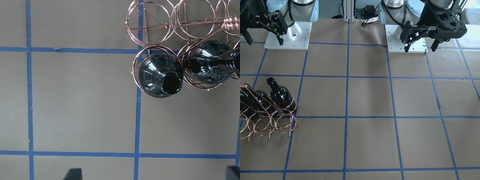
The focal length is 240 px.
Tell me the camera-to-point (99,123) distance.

About 54.6 centimeters.

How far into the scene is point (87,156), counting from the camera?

Roughly 55.9 centimeters.

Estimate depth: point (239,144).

Maybe 53.6 centimeters.

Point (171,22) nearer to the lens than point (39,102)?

yes

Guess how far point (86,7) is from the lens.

I'd say 50.8 centimeters.

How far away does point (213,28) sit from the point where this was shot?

Point (213,28) sits about 49.7 centimeters away.

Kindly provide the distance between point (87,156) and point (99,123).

8.4 centimeters or so.

